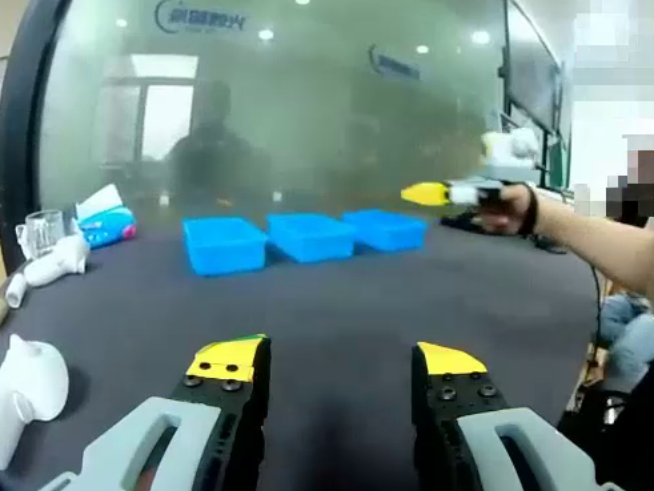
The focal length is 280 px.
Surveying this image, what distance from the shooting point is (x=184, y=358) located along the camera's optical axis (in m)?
0.21

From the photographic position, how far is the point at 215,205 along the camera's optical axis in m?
0.65

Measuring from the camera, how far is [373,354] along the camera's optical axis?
24.5 cm

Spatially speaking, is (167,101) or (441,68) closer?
(167,101)

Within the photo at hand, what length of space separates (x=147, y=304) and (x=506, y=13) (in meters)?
1.11

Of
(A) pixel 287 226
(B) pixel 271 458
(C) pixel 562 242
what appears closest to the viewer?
(B) pixel 271 458

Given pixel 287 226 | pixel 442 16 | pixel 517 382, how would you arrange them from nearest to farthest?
pixel 517 382 < pixel 287 226 < pixel 442 16

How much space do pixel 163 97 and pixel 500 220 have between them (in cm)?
70.9

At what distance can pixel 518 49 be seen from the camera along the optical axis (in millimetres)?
575

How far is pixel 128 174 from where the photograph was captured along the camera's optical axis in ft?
1.69

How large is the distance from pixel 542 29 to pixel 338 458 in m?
2.02

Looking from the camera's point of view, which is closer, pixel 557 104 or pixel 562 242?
pixel 562 242

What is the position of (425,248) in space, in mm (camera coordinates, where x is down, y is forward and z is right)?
(7, 600, 217)

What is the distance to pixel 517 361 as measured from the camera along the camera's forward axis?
0.703 ft

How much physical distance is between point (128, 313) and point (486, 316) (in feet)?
1.40

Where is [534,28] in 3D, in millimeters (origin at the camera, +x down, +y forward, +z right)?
(-829, 612, 793)

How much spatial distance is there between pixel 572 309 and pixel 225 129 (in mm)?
779

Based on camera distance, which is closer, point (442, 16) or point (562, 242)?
point (562, 242)

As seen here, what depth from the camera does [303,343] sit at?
0.26 metres

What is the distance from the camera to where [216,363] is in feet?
0.28

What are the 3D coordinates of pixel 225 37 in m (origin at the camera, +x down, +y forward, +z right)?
(-0.498, 0.520, -0.259)

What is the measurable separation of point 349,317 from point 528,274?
1.232 ft

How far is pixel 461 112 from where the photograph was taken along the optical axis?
3.291 ft
